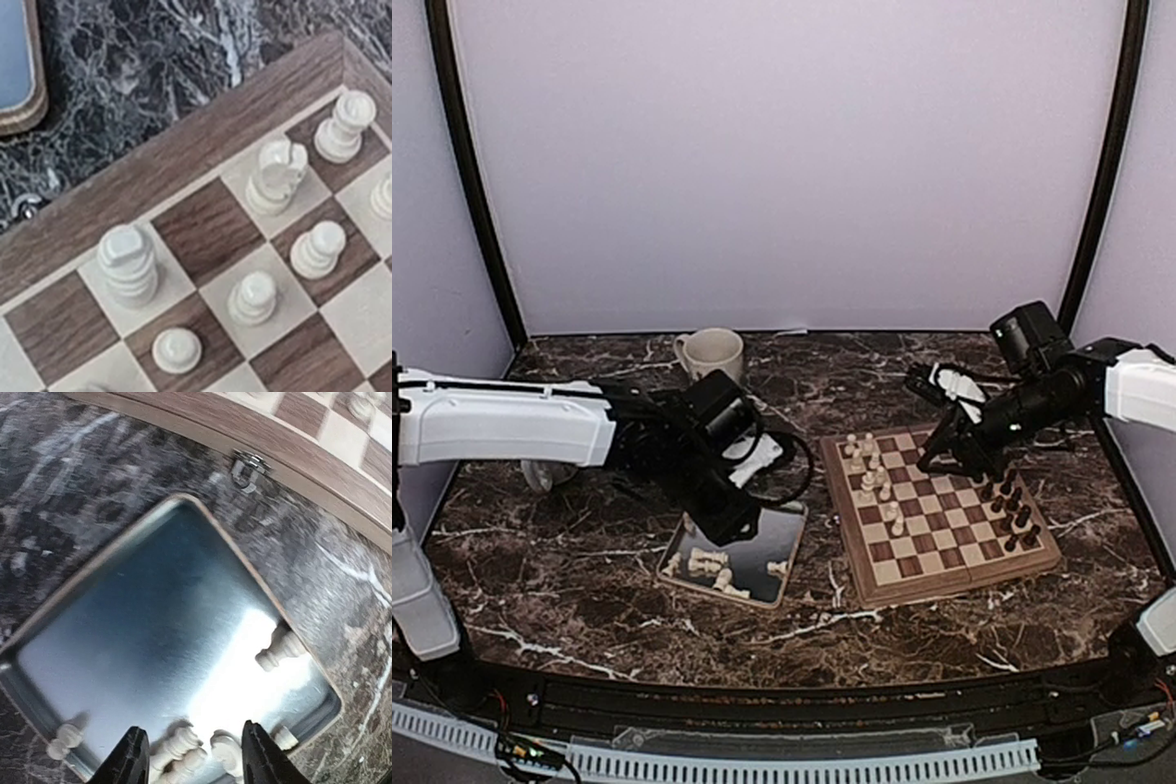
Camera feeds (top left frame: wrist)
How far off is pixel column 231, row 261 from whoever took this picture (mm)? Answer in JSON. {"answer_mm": 224}
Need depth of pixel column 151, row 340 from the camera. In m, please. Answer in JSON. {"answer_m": 0.213}
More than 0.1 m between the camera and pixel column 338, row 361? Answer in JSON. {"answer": true}
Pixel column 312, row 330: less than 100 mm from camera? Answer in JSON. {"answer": false}
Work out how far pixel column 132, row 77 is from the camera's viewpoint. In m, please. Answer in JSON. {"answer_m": 0.274}
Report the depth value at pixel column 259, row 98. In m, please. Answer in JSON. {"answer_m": 0.246}
